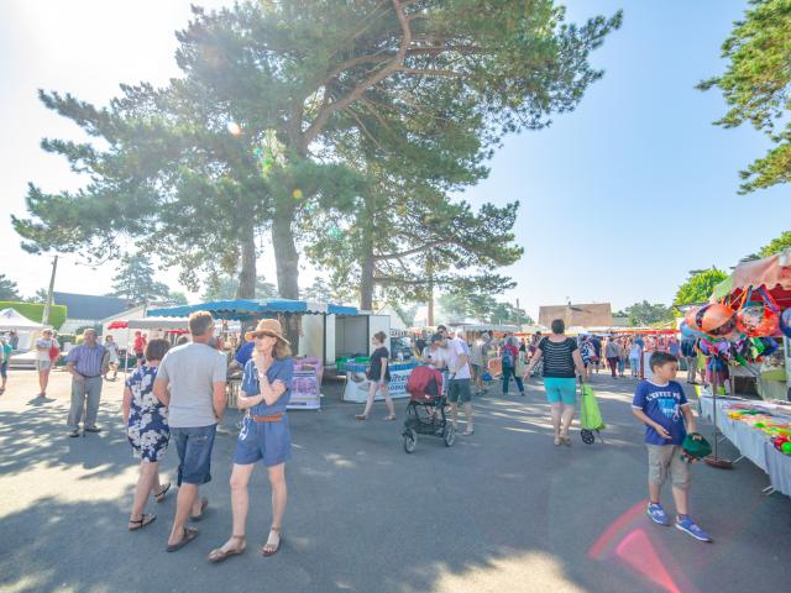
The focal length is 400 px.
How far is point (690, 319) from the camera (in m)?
5.699
